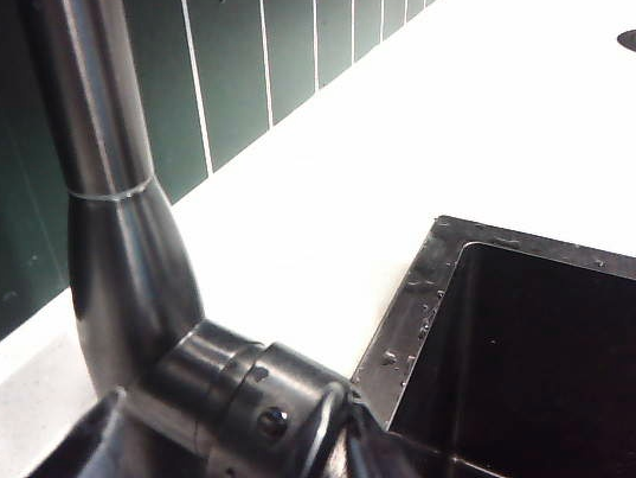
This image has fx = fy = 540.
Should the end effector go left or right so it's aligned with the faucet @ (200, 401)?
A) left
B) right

A) left

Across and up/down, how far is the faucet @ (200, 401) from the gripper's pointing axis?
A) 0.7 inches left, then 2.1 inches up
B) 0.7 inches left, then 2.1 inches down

B) 0.7 inches left, then 2.1 inches down

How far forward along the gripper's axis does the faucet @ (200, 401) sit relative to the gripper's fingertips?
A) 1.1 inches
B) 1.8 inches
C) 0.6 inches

B) 1.8 inches

